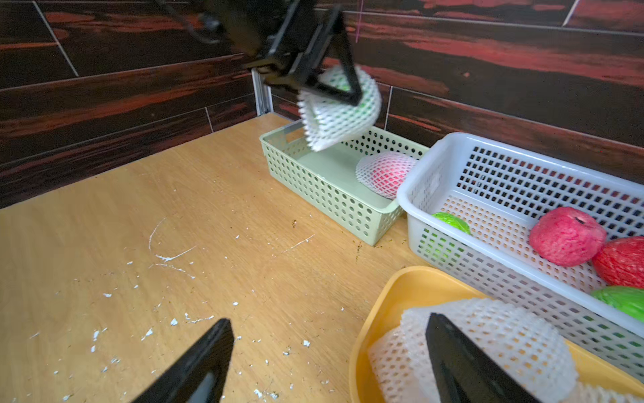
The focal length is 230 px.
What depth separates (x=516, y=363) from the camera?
16.3 cm

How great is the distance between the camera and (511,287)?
0.255 m

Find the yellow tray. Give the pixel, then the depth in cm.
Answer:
[383,296], 23.3 cm

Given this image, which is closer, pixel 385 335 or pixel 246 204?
pixel 385 335

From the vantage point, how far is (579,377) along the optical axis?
202 mm

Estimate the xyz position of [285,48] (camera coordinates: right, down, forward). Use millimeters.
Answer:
(-33, -113, 181)

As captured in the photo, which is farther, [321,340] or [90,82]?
[90,82]

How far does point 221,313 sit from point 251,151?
1.244 feet

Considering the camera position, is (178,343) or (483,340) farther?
(178,343)

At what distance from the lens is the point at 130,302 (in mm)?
291

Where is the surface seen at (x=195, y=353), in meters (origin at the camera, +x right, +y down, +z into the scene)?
(-0.044, 0.048, 0.075)

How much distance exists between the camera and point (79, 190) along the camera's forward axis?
0.444 metres

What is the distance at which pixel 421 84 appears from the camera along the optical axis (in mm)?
441

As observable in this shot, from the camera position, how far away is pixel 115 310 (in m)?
0.284

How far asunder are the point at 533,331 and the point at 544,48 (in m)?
0.355

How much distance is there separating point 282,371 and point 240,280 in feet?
0.406

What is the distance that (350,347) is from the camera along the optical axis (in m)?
0.259

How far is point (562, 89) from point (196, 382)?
0.500m
